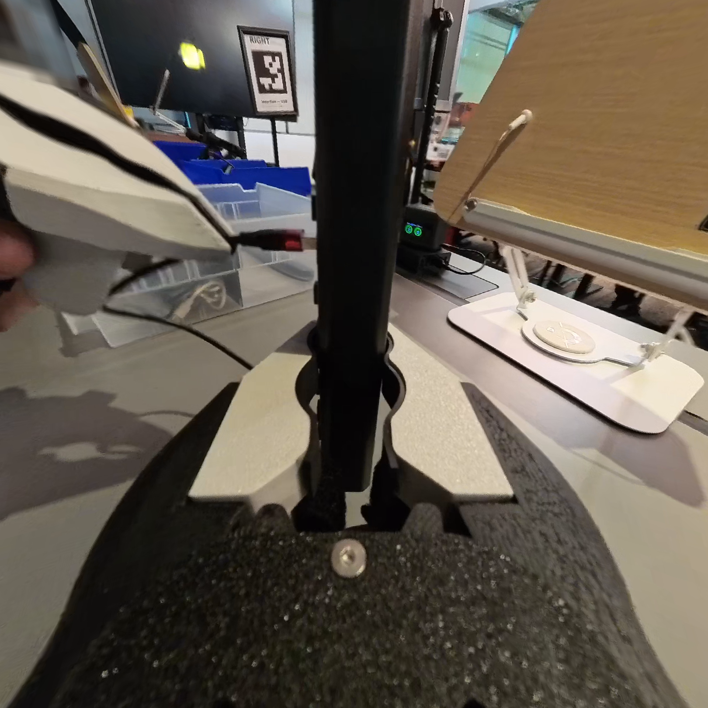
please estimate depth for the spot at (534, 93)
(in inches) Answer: ~10.6 in
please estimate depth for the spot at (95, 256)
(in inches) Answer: ~4.0 in
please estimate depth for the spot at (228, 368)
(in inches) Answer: ~10.7 in
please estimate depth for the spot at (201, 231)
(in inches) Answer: ~4.2 in
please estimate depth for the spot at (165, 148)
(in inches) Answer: ~46.8 in
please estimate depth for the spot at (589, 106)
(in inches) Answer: ~9.3 in
